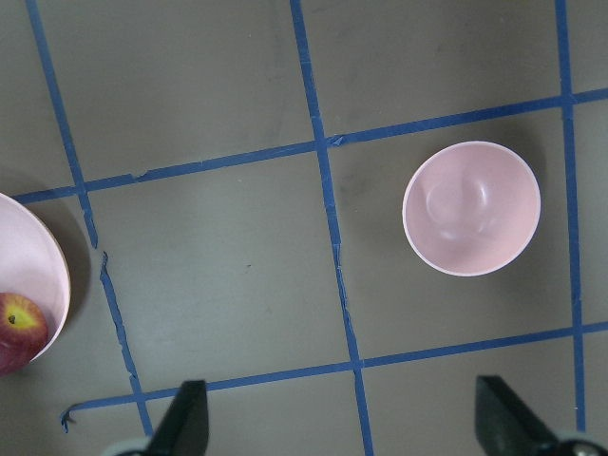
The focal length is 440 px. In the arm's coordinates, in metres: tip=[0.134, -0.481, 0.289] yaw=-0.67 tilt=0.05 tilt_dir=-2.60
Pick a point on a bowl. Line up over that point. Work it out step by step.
Bowl: at (471, 201)
Where the gripper would land: (324, 243)
Error right in the image ≈ 0.143 m
Error up in the image ≈ 0.040 m
Image right, in the arm's axes = (cos(yaw), sin(yaw)) = (cos(-0.67), sin(-0.67)) = (0.784, -0.621)
Image up, in the arm's axes = (-sin(yaw), cos(yaw)) = (0.621, 0.784)
Move = error right × image right + error up × image up = 0.143 × (0.784, -0.621) + 0.040 × (0.621, 0.784) = (0.137, -0.057) m
Goal = tip + move = (0.134, -0.481) + (0.137, -0.057) = (0.271, -0.538) m
Distance to move = √(0.137² + (-0.057)²) = 0.148 m
Lined up already (within 0.02 m)? 0.148 ≥ 0.02, so no
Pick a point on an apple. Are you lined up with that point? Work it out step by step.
Apple: at (24, 330)
Where the gripper would land: (324, 243)
Error right in the image ≈ -0.293 m
Error up in the image ≈ -0.070 m
Image right, in the arm's axes = (cos(yaw), sin(yaw)) = (cos(-0.67), sin(-0.67)) = (0.784, -0.621)
Image up, in the arm's axes = (-sin(yaw), cos(yaw)) = (0.621, 0.784)
Move = error right × image right + error up × image up = -0.293 × (0.784, -0.621) + (-0.070) × (0.621, 0.784) = (-0.273, 0.127) m
Goal = tip + move = (0.134, -0.481) + (-0.273, 0.127) = (-0.139, -0.354) m
Distance to move = √((-0.273)² + 0.127²) = 0.301 m
Lined up (within 0.02 m)? 0.301 ≥ 0.02, so no
